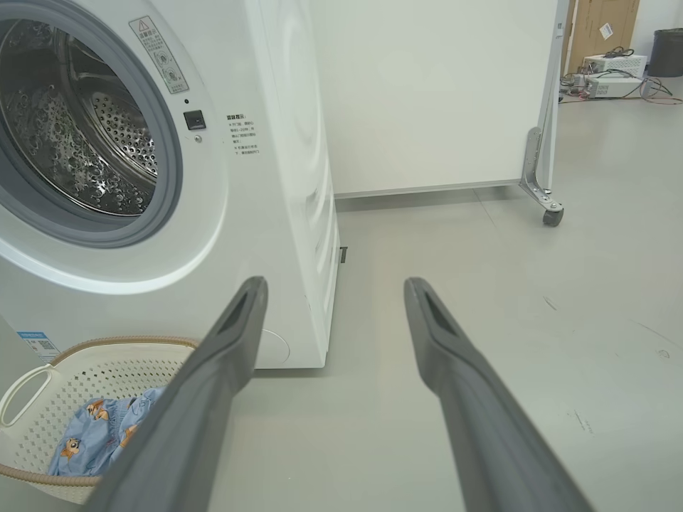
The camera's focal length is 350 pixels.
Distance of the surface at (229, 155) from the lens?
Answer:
406 mm
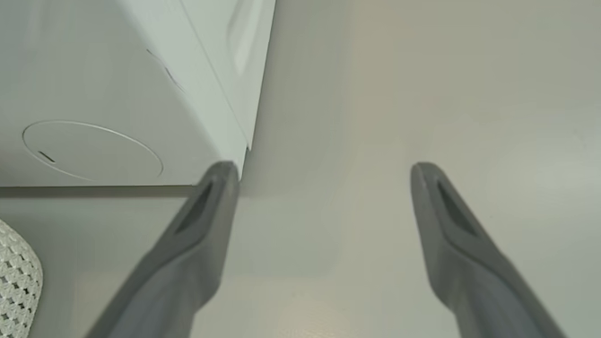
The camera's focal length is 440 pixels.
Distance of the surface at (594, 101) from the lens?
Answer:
420 mm
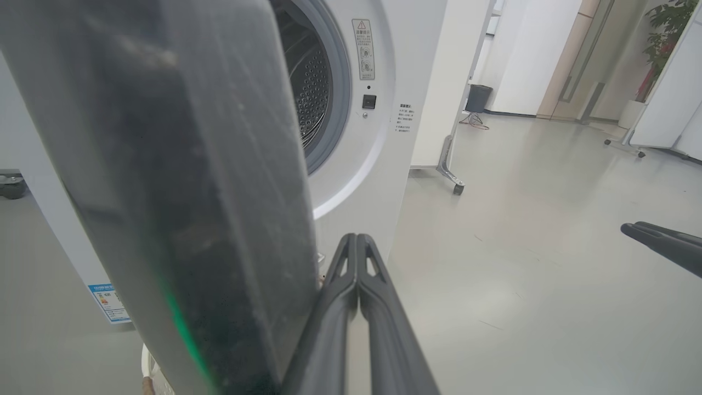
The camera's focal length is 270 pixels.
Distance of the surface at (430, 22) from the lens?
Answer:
382 mm
